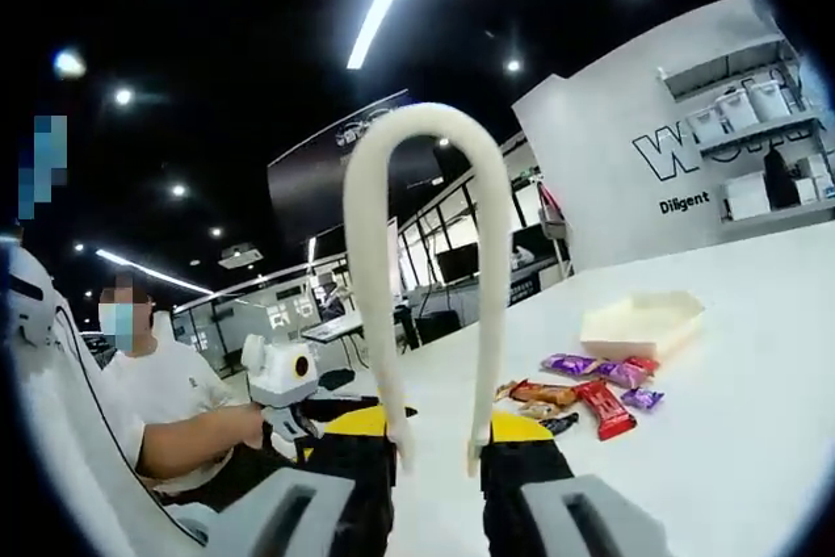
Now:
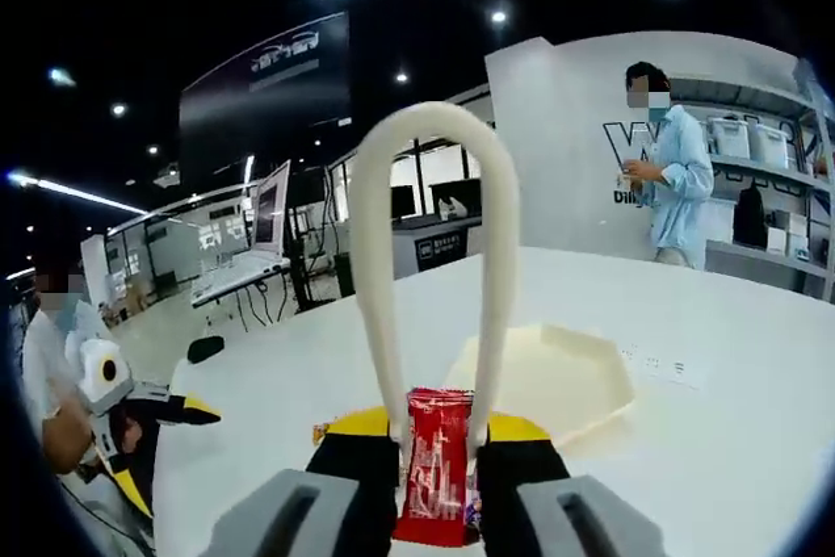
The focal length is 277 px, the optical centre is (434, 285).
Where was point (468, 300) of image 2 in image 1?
[565, 307]
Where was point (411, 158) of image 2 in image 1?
[468, 218]
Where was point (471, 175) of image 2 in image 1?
[529, 223]
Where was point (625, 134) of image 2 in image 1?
[653, 144]
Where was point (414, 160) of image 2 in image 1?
[471, 220]
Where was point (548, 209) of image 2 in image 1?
[604, 237]
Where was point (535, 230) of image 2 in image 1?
[597, 260]
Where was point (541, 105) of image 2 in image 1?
[573, 139]
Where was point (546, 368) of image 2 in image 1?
[642, 320]
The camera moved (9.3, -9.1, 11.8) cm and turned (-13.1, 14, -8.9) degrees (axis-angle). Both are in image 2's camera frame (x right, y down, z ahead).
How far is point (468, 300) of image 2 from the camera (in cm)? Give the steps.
Match in image 1: (565, 307)
Lens distortion: too large to triangulate
Depth by eye ≈ 58.7 cm
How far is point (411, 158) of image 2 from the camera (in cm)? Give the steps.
Match in image 1: (468, 218)
Lens distortion: too large to triangulate
Depth by eye ≈ 447.7 cm
